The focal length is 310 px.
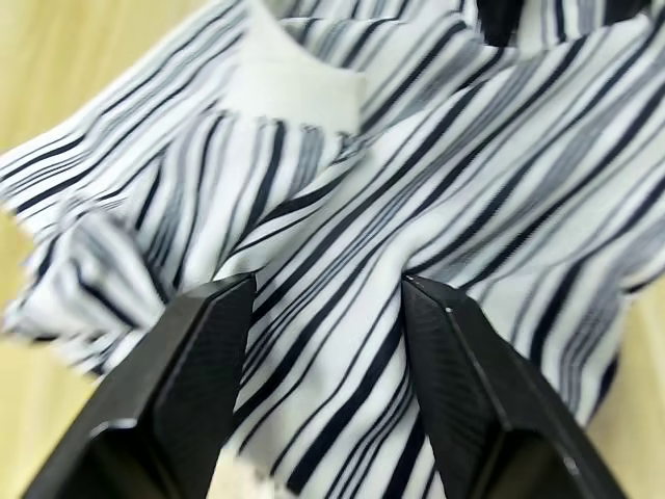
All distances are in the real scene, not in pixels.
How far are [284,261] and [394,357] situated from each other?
4.5 centimetres

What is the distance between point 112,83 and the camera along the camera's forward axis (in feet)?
0.503

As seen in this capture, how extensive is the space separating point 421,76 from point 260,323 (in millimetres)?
105

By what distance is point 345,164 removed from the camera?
105 millimetres

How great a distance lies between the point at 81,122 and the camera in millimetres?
148

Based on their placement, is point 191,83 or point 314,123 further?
point 191,83

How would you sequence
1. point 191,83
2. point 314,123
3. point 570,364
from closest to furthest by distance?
point 570,364 < point 314,123 < point 191,83

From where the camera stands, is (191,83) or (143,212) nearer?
(143,212)

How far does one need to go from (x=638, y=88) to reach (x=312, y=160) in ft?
0.346

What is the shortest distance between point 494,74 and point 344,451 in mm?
128

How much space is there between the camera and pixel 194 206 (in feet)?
0.345

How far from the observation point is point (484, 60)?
11.1 cm

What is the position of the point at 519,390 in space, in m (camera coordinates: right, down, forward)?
(0.031, 0.021, 0.053)

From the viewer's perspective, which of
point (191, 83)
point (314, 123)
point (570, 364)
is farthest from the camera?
point (191, 83)

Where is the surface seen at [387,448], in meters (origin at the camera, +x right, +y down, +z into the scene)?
(0.014, 0.050, 0.087)

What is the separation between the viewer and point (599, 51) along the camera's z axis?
0.101 meters

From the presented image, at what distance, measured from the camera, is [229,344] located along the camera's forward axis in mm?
77

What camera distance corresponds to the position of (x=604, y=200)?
9.0 cm

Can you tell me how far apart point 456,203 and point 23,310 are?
0.465 feet

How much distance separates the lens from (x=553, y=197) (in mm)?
92

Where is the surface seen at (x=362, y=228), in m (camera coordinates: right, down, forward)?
(0.009, -0.013, 0.102)

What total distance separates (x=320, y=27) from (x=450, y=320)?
12.2 cm

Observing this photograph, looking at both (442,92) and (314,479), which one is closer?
(314,479)
